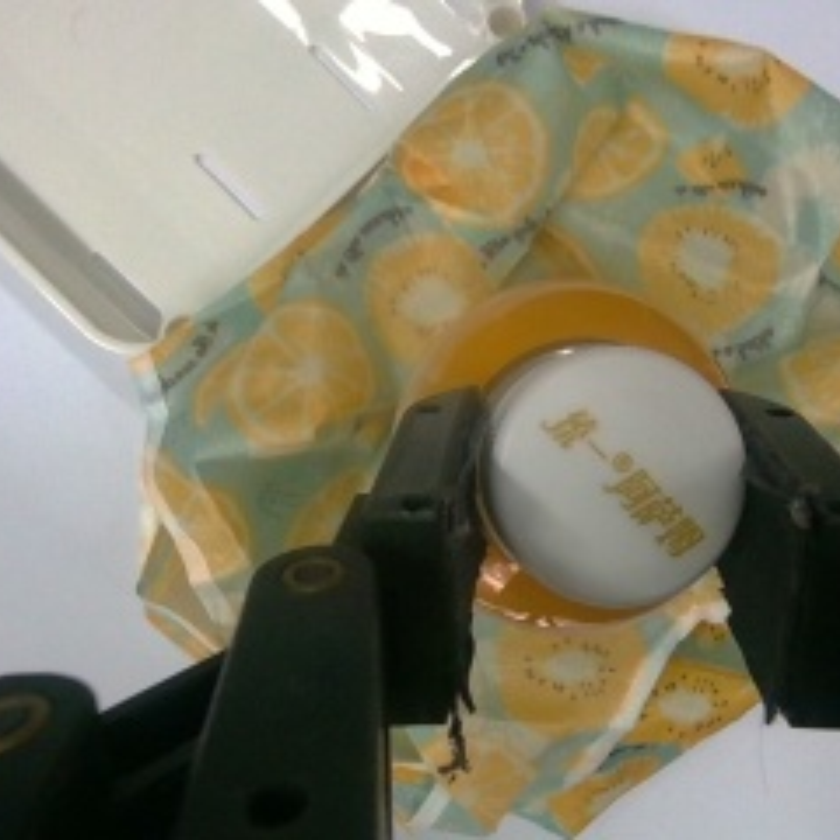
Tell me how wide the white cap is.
Something like 3.2 cm.
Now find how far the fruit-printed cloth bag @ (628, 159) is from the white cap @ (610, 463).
About 20.1 cm apart.
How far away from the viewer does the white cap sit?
Depth: 9.3 cm.
